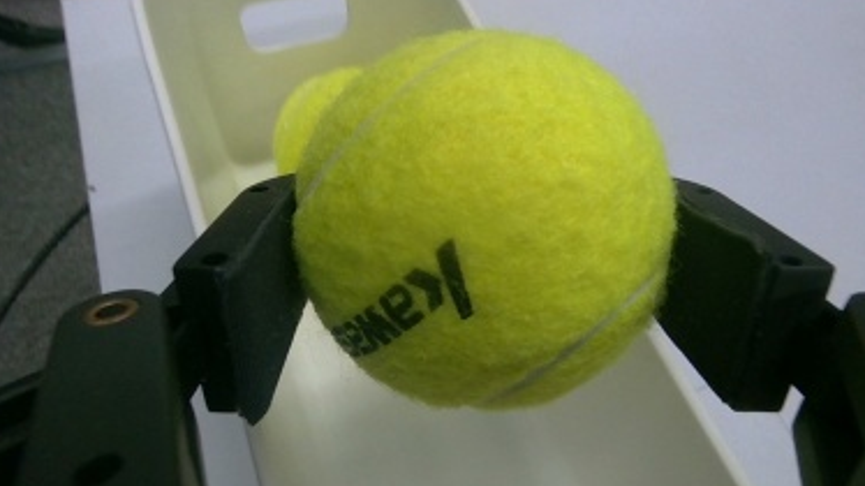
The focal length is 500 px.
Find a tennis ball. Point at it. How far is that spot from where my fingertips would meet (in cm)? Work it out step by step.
Where the fingertips would meet: pixel (463, 230), depth ≈ 10.8 cm
Tennis ball: pixel (484, 221), depth ≈ 7.4 cm
Forward = object depth - fingertip depth = 7.4 - 10.8 = -3.4 cm
Right of the fingertips ≈ 0.2 cm
Down from the fingertips ≈ 0.0 cm
Total distance = sqrt(forward^2 + right^2 + down^2) = sqrt((-3.4)^2 + 0.2^2 + 0.0^2) = 3.4 cm
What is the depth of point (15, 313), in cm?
85.8
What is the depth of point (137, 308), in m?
0.072
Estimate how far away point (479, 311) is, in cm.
7.9
